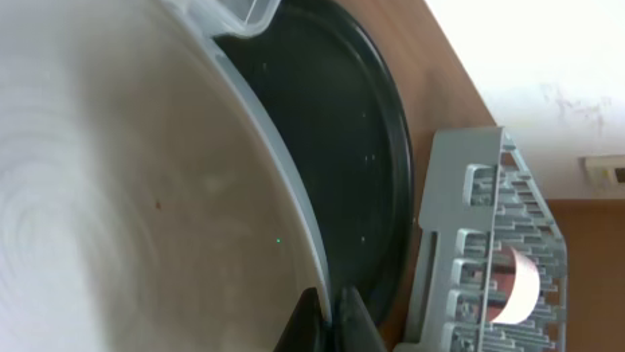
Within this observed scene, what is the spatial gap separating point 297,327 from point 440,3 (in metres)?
0.677

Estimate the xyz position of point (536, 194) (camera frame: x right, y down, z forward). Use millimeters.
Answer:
(389, 31, 736)

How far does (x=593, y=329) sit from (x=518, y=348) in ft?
0.818

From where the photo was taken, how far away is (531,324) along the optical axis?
81.8 cm

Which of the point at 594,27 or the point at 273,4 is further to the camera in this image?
the point at 594,27

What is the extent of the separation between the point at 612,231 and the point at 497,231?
39.1 centimetres

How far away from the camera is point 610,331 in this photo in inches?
34.31

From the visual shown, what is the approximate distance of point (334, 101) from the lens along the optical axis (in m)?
0.460

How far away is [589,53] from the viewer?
2.159 feet

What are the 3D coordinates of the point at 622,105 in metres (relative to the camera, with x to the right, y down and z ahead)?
(0.551, -0.125, 0.736)

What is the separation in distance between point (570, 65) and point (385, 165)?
1.343 feet

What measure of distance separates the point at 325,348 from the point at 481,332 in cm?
48.4

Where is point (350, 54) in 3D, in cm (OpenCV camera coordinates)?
(4.3, -13.6, 48.2)

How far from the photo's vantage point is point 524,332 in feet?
2.622

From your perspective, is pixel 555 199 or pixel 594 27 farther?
pixel 555 199

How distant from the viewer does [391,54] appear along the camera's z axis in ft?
1.864

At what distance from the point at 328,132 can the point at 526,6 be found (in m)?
0.398

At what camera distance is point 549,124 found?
0.832 metres

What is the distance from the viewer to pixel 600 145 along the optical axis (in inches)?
33.42

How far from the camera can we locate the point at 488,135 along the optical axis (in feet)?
1.955

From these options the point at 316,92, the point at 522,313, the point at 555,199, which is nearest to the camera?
the point at 316,92

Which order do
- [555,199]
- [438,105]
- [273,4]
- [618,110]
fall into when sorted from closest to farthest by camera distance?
[273,4], [438,105], [618,110], [555,199]

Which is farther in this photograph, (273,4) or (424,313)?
(424,313)
